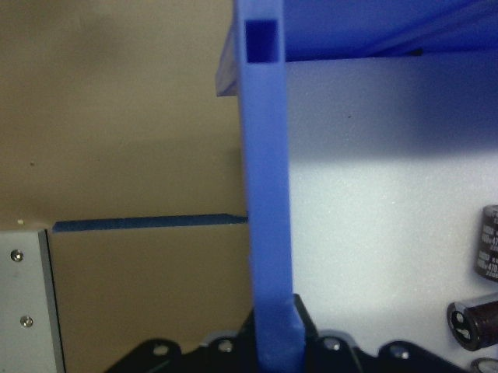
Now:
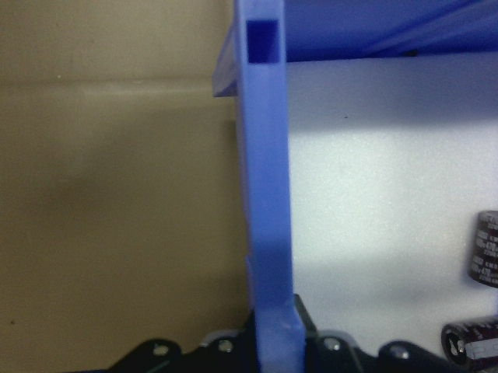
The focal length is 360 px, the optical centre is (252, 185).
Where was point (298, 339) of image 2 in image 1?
moved
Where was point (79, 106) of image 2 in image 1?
out of view
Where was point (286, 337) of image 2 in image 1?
moved
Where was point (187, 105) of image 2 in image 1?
out of view
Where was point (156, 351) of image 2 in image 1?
on the gripper
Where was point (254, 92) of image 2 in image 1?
moved
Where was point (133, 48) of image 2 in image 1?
out of view
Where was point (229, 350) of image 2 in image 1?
on the gripper
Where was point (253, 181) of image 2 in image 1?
moved
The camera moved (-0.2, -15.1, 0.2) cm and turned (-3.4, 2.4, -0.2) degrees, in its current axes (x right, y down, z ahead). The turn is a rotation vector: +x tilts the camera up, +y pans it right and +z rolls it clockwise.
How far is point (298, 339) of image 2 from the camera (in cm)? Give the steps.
In image 1: it moved, so can't triangulate
Depth by eye ≈ 11.2 cm
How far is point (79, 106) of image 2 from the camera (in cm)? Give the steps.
In image 1: out of view, so can't triangulate
Depth by eye ≈ 26.1 cm
